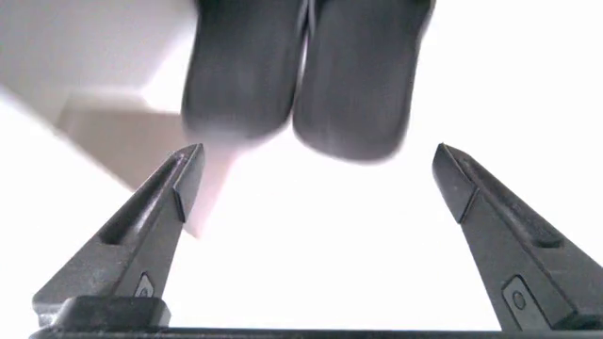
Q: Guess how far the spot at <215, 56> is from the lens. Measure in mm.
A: 228 millimetres
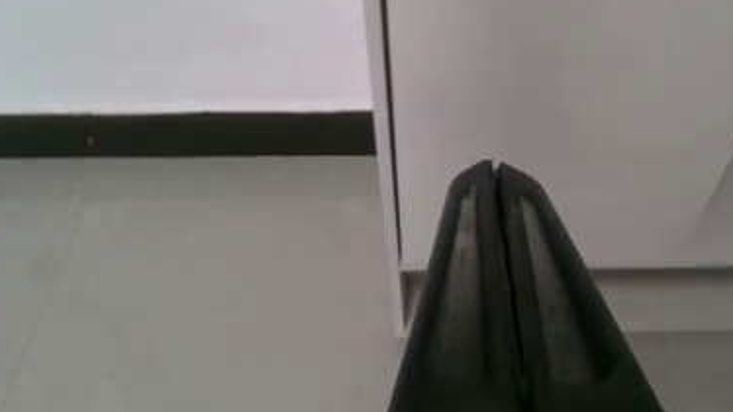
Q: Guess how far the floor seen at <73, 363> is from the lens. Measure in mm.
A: 589 millimetres
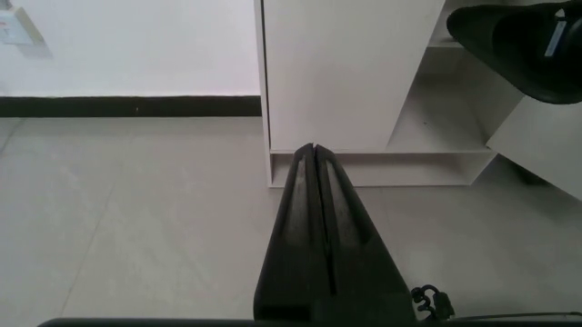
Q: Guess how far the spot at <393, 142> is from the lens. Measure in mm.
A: 558 millimetres
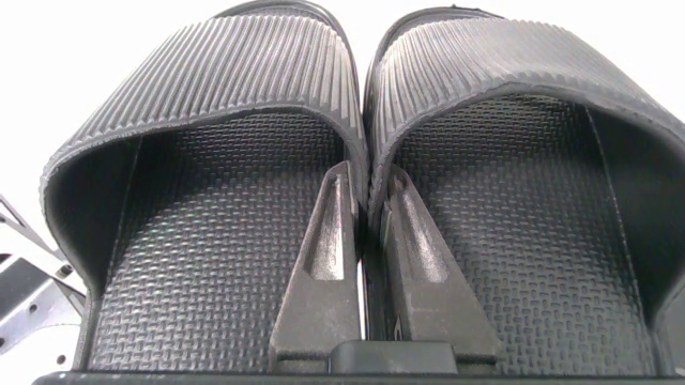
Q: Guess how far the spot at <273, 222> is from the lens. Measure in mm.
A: 120 millimetres
